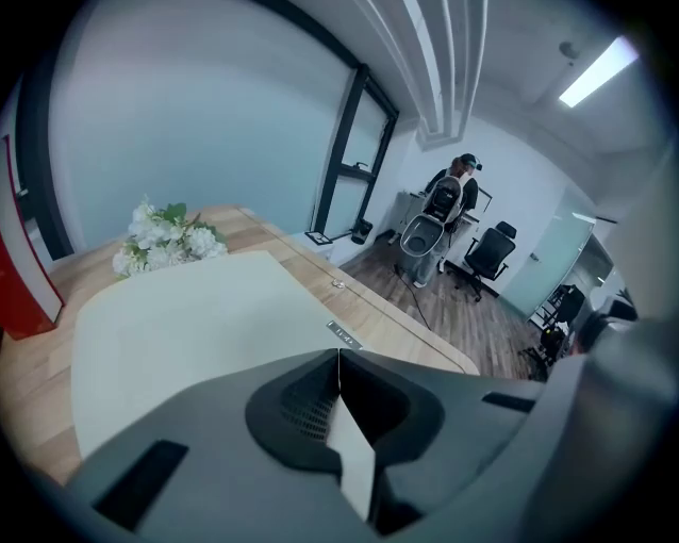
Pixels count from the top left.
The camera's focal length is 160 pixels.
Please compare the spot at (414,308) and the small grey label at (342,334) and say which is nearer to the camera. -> The closer one is the small grey label at (342,334).
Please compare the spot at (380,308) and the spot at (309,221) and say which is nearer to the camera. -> The closer one is the spot at (380,308).
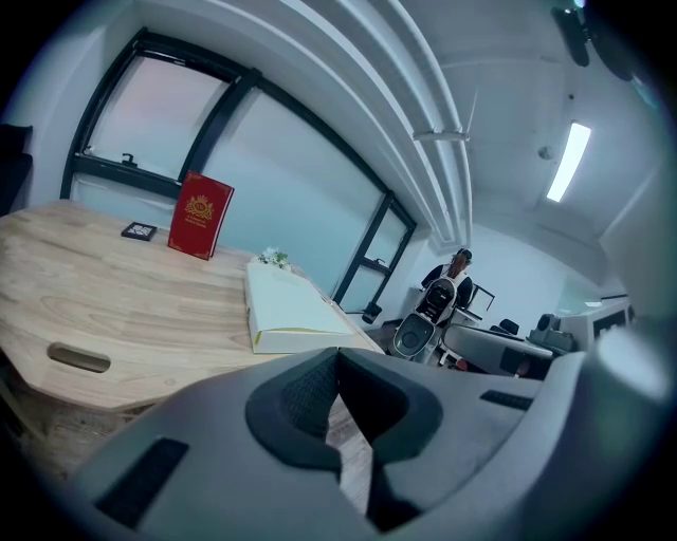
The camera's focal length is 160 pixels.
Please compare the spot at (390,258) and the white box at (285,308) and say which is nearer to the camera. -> The closer one is the white box at (285,308).
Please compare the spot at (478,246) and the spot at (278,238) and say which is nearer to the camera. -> The closer one is the spot at (278,238).
